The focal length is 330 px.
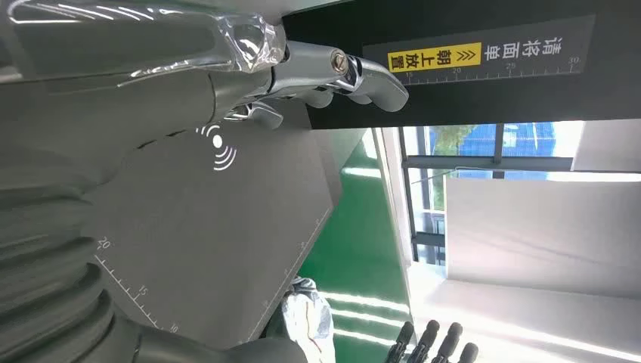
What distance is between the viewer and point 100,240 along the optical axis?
0.646ft
